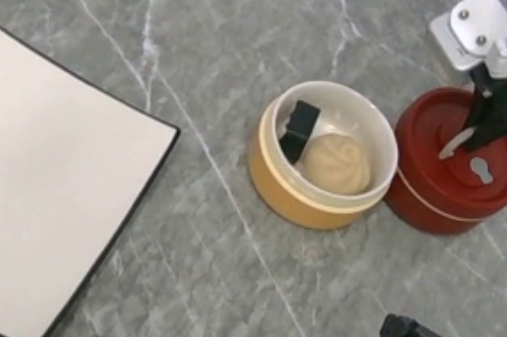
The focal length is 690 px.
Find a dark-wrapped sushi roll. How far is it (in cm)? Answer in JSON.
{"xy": [302, 124], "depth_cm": 54.4}
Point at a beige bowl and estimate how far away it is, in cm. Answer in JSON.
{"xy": [267, 163], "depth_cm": 53.5}
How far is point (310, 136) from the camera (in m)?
0.540
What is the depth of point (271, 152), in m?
0.533
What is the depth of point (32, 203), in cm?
49.8
